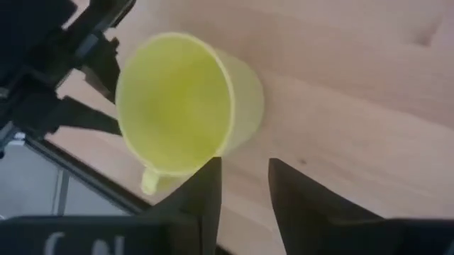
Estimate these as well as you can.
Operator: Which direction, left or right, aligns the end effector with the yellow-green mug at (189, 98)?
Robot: Left.
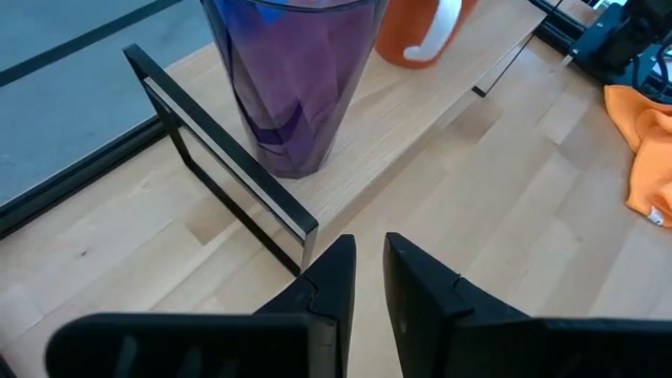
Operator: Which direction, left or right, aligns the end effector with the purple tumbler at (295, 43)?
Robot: Left.
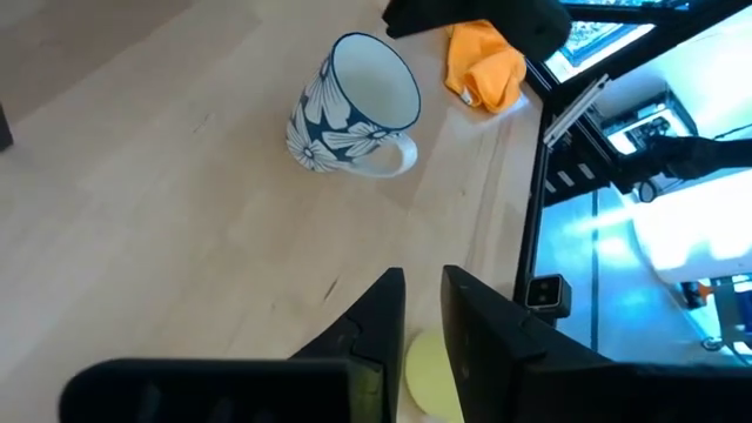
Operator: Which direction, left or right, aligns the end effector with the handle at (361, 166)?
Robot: Left.
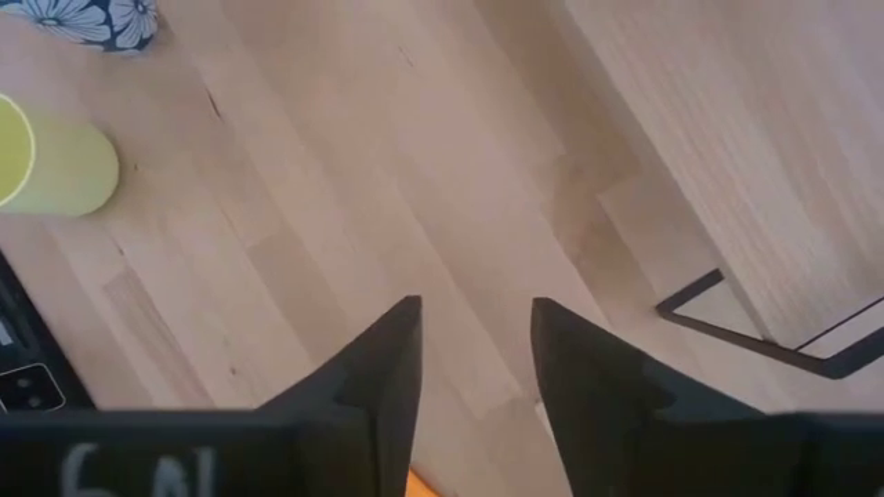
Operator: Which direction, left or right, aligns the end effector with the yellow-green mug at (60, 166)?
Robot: Left.
